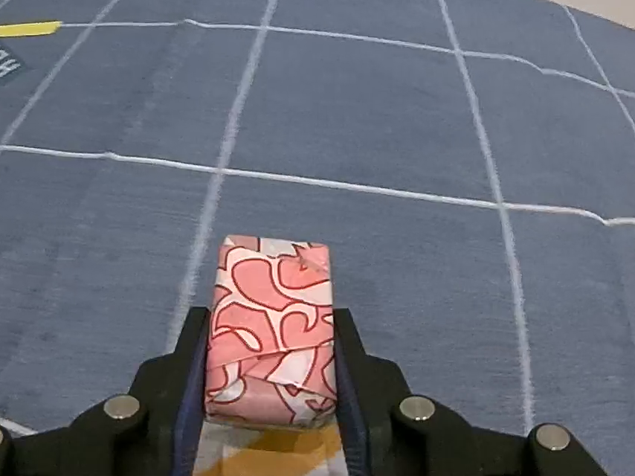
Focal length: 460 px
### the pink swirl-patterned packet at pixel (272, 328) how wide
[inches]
1.1 in

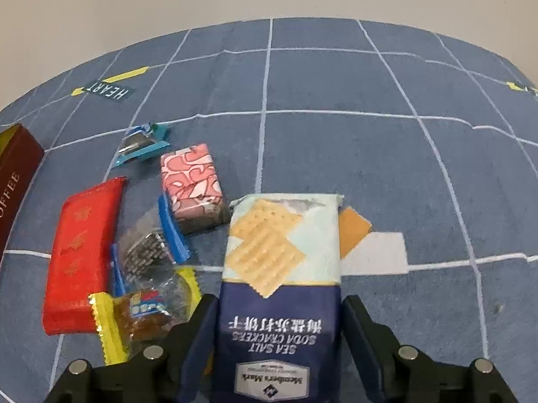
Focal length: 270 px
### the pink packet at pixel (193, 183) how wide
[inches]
1.1 in

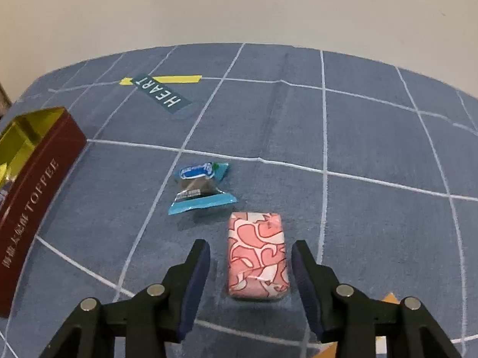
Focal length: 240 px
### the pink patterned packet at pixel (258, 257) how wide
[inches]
1.2 in

